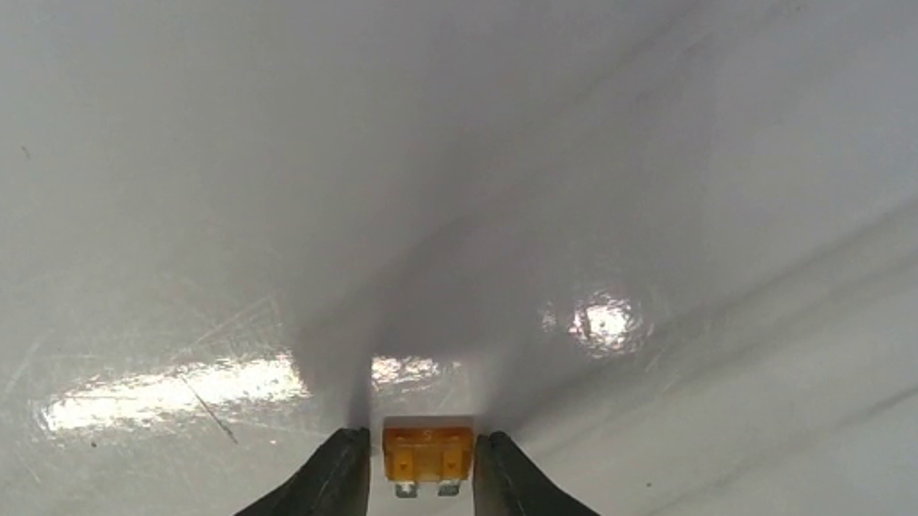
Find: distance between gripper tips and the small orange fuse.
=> 0.004 meters
